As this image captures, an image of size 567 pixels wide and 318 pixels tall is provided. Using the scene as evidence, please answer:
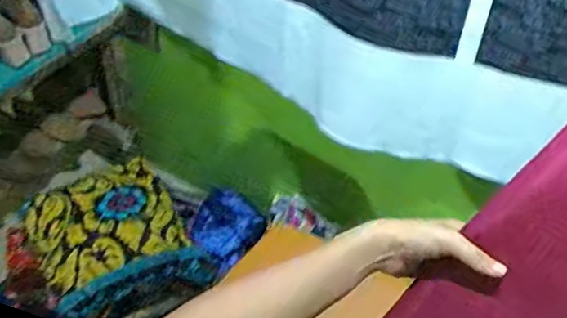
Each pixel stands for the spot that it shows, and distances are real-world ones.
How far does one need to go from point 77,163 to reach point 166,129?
26.4 centimetres

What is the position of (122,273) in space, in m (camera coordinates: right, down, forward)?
(-0.275, 0.195, 1.040)

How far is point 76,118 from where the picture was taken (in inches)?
66.46

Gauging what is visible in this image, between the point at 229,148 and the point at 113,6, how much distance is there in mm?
539

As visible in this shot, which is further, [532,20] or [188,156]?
[188,156]

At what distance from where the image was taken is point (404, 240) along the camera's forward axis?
20.93 inches

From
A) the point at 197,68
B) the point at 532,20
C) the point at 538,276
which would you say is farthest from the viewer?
the point at 197,68

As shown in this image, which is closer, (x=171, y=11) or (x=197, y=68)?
(x=171, y=11)

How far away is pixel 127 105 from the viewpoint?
169.7cm

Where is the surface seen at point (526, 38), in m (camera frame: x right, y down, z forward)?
(0.352, -0.174, 0.888)

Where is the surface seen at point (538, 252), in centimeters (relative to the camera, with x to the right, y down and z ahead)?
(22.3, 8.1, 53.4)

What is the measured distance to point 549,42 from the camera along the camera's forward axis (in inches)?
34.62

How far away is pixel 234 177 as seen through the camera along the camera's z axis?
5.781ft

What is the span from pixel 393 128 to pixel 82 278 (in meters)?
0.60

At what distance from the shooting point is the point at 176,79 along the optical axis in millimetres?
1682

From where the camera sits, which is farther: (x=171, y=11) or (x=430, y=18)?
(x=171, y=11)

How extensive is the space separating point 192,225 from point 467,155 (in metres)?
0.84

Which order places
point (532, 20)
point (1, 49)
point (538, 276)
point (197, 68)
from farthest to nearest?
point (197, 68)
point (1, 49)
point (532, 20)
point (538, 276)

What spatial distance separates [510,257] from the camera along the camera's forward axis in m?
0.54

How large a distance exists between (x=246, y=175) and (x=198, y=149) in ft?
0.52

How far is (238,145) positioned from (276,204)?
0.26m

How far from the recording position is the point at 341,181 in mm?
1567

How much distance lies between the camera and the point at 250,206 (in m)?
1.71
